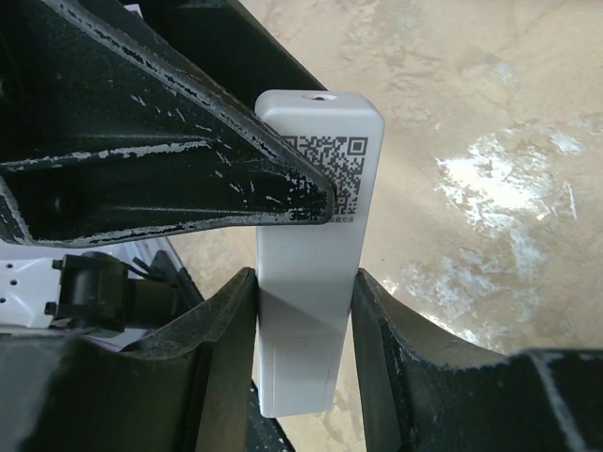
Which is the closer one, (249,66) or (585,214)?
(249,66)

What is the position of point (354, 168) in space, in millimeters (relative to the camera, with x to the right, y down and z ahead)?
(13, -18, 104)

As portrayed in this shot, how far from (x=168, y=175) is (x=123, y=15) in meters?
0.036

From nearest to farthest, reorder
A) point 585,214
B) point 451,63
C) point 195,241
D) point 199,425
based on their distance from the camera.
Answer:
point 199,425 → point 585,214 → point 451,63 → point 195,241

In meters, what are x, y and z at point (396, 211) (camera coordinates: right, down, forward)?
(0.071, -0.017, 0.302)

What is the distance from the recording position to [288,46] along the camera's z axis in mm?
462

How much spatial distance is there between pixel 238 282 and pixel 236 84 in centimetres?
7.2

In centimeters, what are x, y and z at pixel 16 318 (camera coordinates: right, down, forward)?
(-27.9, 8.3, 34.9)

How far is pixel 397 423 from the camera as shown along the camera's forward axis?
0.078 m

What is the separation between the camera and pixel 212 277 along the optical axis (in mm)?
464

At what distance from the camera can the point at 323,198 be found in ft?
0.320

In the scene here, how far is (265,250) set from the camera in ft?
0.387

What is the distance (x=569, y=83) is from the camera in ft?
0.766

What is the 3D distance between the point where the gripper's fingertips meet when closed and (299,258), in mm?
30

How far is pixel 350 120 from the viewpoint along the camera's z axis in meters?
0.096

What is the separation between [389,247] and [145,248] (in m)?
0.432

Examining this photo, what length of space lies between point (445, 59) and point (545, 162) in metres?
0.124

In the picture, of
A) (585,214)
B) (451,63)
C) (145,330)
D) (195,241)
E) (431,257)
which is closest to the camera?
(585,214)

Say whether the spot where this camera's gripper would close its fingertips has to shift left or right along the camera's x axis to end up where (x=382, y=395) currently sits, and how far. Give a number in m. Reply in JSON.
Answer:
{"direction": "right", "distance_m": 0.020}

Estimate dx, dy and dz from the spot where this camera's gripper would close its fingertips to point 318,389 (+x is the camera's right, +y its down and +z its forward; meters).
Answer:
(0.006, 0.052, 0.013)

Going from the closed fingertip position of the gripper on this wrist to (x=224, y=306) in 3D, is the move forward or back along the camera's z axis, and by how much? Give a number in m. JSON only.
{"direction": "back", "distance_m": 0.047}

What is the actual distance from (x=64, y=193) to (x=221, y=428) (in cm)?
7.4

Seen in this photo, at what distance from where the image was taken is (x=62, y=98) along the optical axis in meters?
0.085

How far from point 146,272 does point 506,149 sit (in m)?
0.492

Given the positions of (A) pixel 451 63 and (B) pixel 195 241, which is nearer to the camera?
(A) pixel 451 63

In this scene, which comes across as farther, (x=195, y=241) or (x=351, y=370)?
(x=195, y=241)

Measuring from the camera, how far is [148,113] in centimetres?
8.6
